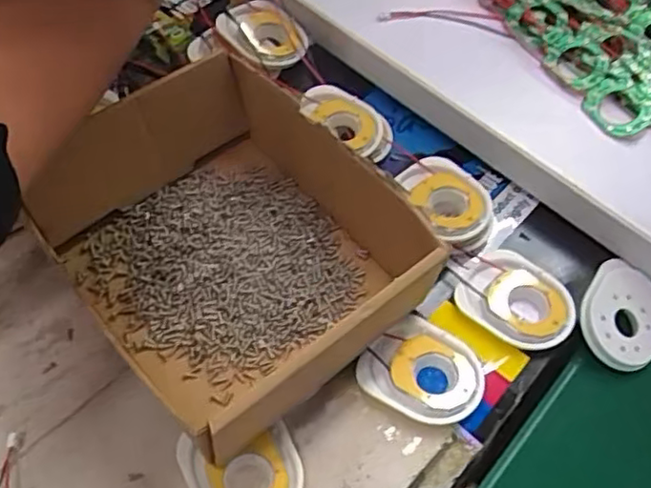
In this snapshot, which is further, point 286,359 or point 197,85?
point 197,85

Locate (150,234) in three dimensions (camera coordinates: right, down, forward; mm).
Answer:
(-91, -5, 349)

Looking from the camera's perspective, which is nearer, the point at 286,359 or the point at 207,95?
the point at 286,359

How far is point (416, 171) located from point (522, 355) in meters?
0.121

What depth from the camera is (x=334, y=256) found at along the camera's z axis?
0.351m

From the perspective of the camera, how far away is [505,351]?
337mm

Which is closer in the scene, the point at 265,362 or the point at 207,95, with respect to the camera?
the point at 265,362

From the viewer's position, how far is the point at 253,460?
300 mm

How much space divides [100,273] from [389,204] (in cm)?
14.8

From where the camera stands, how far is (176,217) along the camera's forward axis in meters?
0.355

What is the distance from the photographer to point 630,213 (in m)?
0.362

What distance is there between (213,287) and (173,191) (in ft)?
0.224

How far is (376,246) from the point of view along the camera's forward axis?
34.7cm

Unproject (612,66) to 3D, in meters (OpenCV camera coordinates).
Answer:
(0.174, -0.108, 0.408)

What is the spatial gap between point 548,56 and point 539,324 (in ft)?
0.581

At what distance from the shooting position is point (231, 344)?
0.319 metres

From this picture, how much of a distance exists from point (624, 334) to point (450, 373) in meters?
0.101

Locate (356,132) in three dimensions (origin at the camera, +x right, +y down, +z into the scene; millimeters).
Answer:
(18, -66, 398)

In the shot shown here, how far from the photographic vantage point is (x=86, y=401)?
317mm

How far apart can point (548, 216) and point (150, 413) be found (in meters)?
0.242

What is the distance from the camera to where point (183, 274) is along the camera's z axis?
33.4 centimetres
